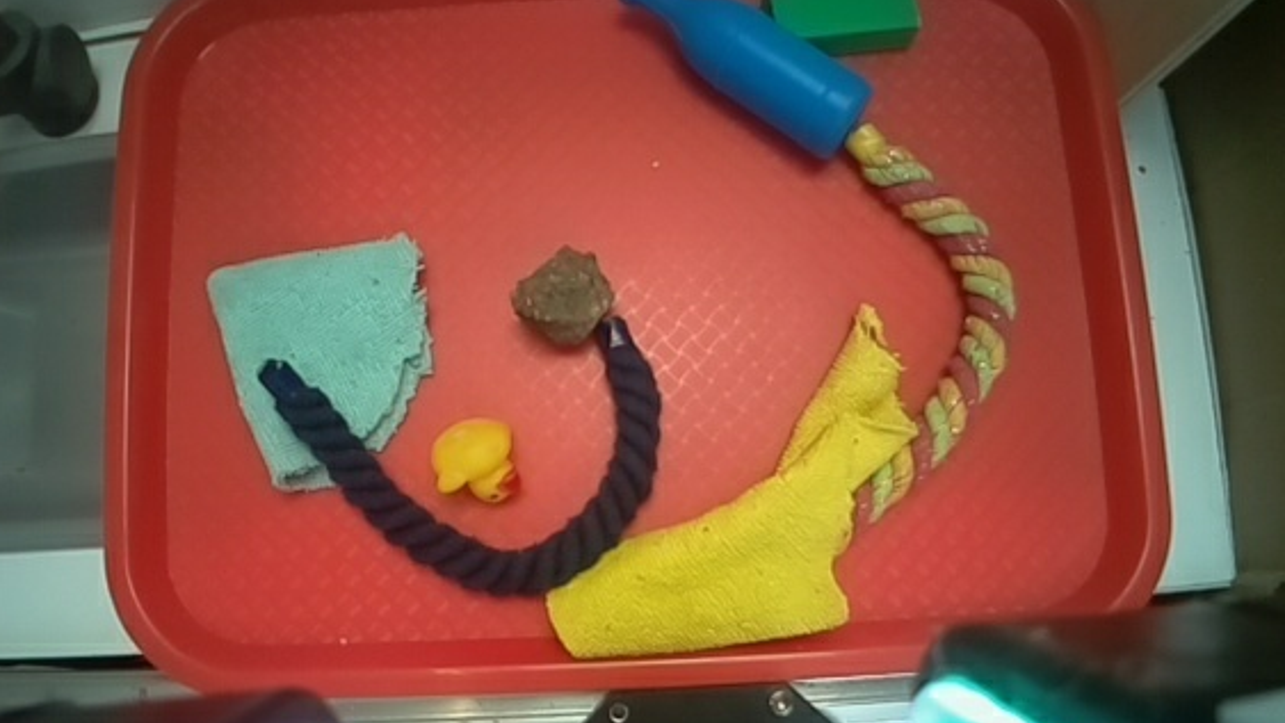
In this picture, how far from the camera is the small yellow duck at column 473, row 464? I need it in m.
0.287
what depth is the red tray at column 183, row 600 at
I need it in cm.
29.2
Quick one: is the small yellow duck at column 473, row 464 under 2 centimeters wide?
No.
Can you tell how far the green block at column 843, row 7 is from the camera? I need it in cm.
30.5
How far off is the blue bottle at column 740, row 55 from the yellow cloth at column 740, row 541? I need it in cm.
19.1
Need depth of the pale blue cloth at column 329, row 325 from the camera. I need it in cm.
29.5
